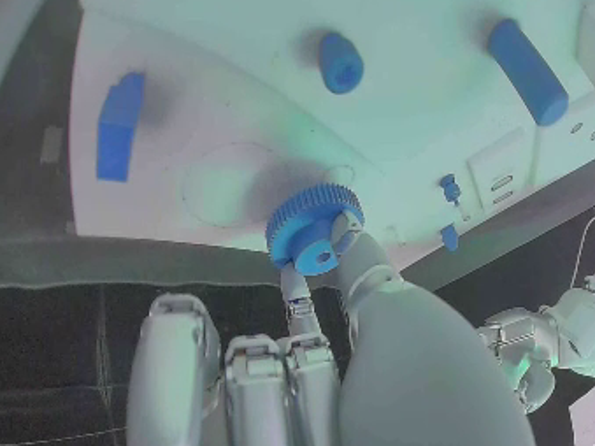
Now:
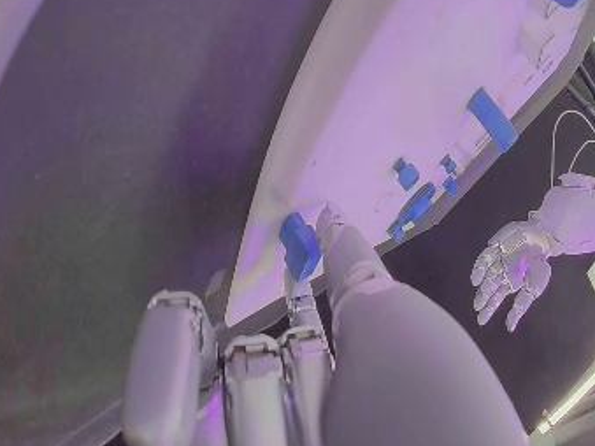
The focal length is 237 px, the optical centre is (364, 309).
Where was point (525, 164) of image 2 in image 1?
[536, 270]
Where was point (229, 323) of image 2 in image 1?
[86, 229]
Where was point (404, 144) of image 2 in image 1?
[352, 5]
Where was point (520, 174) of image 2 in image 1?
[528, 279]
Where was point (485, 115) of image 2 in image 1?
[517, 54]
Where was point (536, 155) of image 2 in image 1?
[549, 265]
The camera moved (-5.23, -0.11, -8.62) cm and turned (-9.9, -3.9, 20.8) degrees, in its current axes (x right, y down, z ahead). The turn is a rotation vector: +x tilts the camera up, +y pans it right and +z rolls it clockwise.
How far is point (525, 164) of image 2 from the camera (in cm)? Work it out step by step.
Match in image 1: (536, 270)
Lens distortion: too large to triangulate
Depth by eye ≈ 66.5 cm
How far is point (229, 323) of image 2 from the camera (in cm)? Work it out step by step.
Match in image 1: (86, 229)
Lens distortion: too large to triangulate
Depth by eye ≈ 17.0 cm
